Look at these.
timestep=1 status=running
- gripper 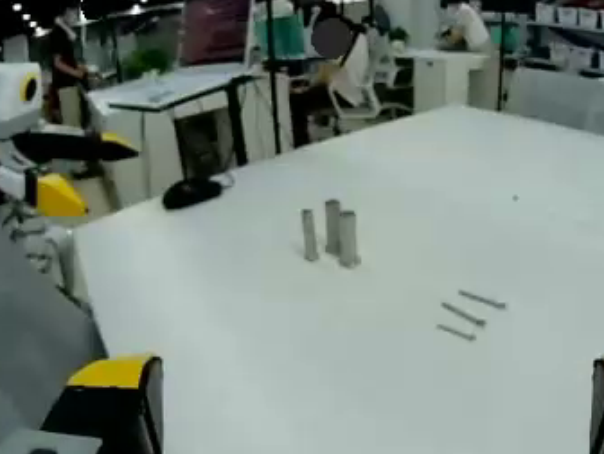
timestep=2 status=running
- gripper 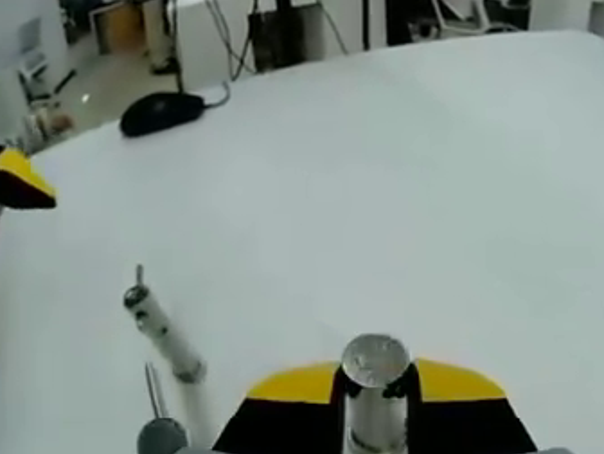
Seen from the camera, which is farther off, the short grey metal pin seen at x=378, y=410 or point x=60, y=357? point x=60, y=357
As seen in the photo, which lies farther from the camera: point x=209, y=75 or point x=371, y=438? point x=209, y=75
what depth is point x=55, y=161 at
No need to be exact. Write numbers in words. forty-two centimetres
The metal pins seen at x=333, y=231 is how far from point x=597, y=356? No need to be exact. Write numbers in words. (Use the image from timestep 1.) thirty-two centimetres
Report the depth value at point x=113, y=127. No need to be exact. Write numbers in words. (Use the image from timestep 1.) one hundred ninety-seven centimetres
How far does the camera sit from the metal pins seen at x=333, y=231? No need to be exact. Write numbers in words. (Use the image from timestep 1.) forty-six centimetres
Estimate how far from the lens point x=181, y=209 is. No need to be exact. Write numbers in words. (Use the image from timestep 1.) sixty-three centimetres
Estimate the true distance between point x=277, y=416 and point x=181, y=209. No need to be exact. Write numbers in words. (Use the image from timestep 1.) forty-four centimetres
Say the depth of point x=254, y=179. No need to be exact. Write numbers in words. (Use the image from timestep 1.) seventy-two centimetres
